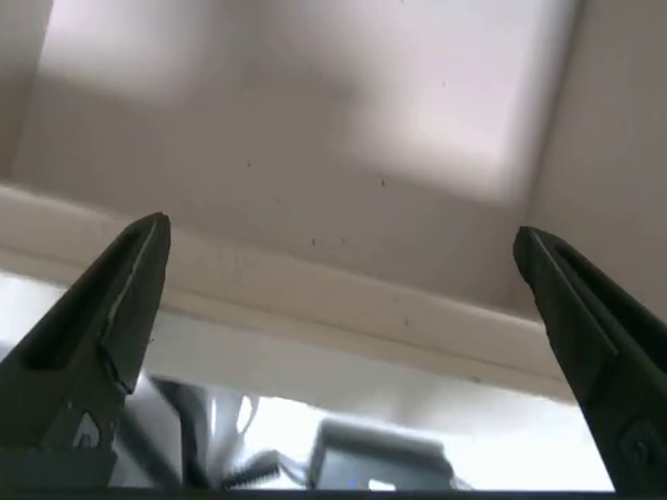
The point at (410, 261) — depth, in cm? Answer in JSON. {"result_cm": 30.5}
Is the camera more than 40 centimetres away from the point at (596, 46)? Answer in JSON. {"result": false}
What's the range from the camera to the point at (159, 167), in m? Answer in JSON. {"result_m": 0.277}
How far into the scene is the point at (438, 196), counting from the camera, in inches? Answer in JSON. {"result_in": 12.2}
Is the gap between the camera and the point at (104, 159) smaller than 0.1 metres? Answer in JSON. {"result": false}
